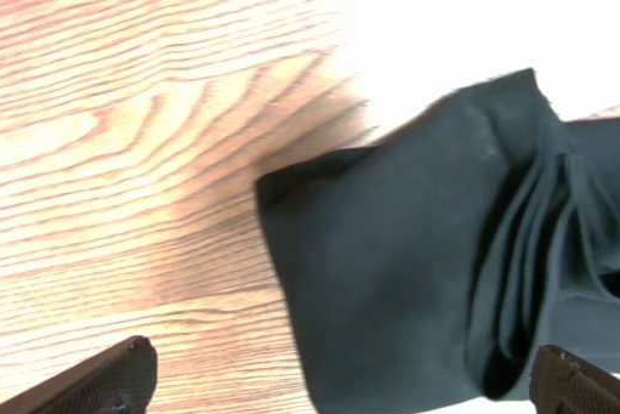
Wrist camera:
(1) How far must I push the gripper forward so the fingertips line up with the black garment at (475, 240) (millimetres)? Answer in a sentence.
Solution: The along-axis distance from the fingertips to the black garment at (475, 240) works out to 105 millimetres.
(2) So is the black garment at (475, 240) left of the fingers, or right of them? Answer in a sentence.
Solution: For alignment with the black garment at (475, 240), the direction of travel is right.
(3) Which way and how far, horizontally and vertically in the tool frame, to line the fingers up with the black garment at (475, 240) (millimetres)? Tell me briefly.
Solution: You'd move 66 millimetres to the right and 26 millimetres down.
